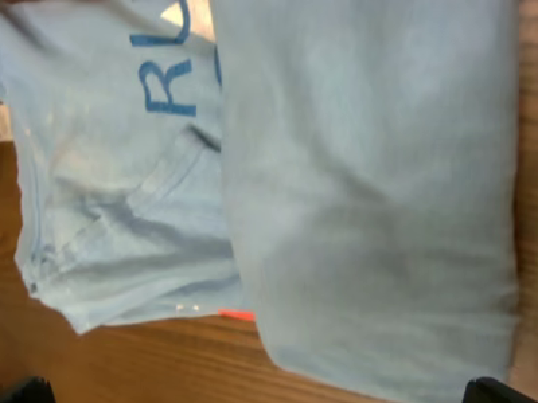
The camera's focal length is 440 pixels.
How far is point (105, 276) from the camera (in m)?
0.290
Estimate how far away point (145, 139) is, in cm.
24.5
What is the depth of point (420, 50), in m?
0.170
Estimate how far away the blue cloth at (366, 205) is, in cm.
19.5
